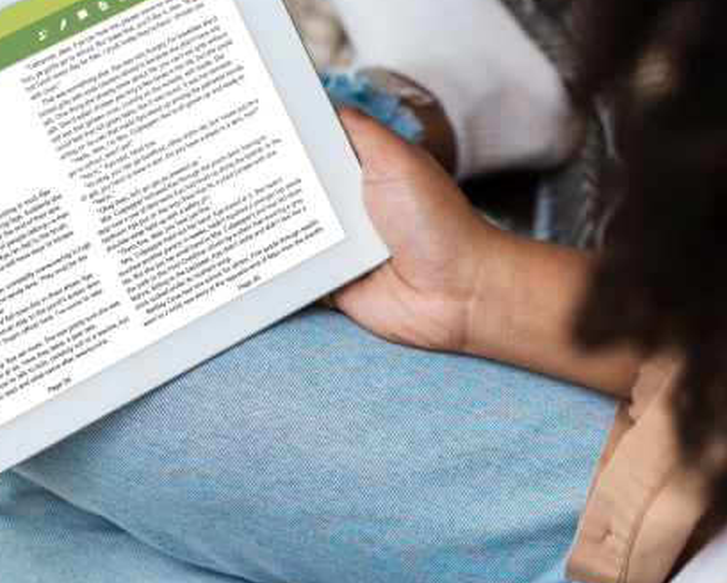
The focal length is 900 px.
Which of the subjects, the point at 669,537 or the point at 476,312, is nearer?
the point at 669,537

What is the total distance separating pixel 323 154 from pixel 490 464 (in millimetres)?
227

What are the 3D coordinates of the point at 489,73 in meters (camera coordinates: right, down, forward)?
(0.12, -0.22, 0.90)

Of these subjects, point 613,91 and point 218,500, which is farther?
point 218,500

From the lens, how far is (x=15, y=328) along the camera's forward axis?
1.73 ft

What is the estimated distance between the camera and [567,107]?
36.1 inches

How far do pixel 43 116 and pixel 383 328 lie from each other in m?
0.26

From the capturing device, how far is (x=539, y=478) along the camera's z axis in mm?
549

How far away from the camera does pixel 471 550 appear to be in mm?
550

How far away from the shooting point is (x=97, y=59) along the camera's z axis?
540mm

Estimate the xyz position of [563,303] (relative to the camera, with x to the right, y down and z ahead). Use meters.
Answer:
(0.13, 0.01, 0.60)

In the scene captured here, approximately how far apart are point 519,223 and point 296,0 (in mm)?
346

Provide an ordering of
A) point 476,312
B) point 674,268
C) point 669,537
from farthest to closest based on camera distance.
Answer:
point 476,312 > point 669,537 > point 674,268

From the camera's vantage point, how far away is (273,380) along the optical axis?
57 cm

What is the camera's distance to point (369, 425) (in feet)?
1.81

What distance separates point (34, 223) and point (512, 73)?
1.79 ft

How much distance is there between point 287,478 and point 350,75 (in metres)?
0.37

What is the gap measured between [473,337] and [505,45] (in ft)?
1.45

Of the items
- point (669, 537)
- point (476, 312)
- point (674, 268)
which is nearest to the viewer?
point (674, 268)

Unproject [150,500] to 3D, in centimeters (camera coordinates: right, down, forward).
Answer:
(-14, 13, 57)

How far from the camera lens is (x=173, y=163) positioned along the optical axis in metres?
0.55

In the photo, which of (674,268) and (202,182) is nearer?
(674,268)

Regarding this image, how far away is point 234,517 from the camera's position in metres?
0.56
